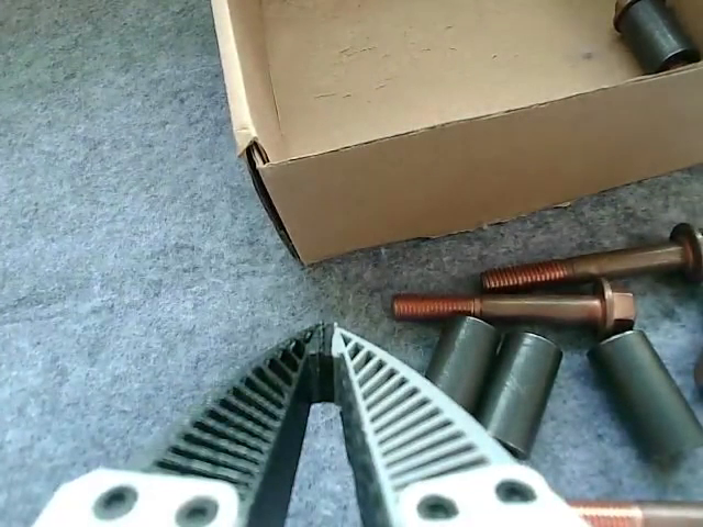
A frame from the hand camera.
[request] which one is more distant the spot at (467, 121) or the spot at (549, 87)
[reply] Probably the spot at (549, 87).
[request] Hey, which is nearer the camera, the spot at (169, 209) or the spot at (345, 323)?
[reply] The spot at (345, 323) is the nearer one.
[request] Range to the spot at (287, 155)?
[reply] 210 mm from the camera.
